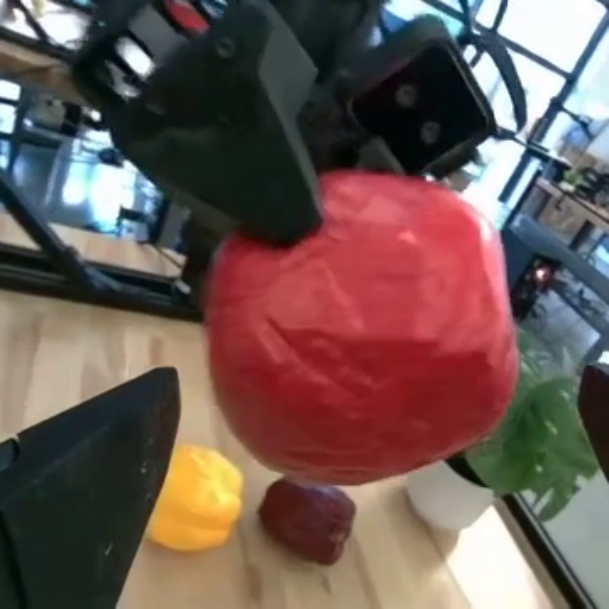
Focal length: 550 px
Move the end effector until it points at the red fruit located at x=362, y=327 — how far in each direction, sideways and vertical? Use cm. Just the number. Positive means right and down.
-0.7, -1.2

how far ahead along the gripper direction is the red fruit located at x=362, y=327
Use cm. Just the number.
0.5

